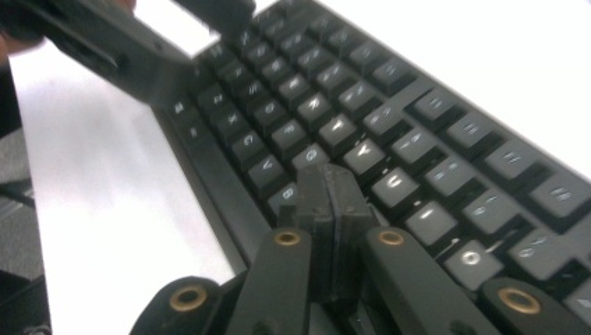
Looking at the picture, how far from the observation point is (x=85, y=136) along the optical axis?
210 mm

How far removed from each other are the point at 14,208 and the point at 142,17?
122.2 cm

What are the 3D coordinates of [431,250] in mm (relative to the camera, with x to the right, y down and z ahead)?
(49, 30, 108)

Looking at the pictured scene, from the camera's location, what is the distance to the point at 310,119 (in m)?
0.149

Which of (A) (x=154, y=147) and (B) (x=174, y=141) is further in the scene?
(A) (x=154, y=147)

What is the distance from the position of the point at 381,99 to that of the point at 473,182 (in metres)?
0.056

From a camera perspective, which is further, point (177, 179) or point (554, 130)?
point (177, 179)

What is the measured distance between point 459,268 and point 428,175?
0.036 metres

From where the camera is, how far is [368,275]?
6.9 centimetres

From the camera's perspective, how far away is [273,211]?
13.0cm

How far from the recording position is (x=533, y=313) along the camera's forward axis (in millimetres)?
49

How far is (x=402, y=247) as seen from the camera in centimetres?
6.4

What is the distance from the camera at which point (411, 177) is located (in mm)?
127

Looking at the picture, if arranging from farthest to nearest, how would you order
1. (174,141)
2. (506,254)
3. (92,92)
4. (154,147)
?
(92,92) → (154,147) → (174,141) → (506,254)

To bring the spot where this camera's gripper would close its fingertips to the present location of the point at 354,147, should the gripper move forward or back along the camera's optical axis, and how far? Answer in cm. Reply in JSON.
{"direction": "forward", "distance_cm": 2.3}

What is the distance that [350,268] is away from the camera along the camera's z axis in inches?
2.97

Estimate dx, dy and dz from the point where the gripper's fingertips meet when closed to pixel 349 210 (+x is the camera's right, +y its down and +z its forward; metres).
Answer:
(0.004, 0.004, -0.039)

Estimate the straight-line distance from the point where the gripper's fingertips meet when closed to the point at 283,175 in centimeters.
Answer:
3.0

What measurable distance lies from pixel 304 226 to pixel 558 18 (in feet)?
0.668

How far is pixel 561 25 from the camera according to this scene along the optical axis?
17.0 cm

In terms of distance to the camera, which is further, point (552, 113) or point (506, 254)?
point (552, 113)

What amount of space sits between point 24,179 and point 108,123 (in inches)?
47.65

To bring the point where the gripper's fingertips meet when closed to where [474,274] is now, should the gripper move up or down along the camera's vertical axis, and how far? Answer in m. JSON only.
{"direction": "down", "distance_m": 0.029}

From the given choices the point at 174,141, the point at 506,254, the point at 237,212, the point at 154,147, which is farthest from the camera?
the point at 154,147

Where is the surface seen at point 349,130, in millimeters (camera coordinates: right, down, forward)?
(25, -17, 140)

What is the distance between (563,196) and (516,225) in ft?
0.066

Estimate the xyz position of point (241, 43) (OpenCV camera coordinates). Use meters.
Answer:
(-0.034, -0.078, 0.191)
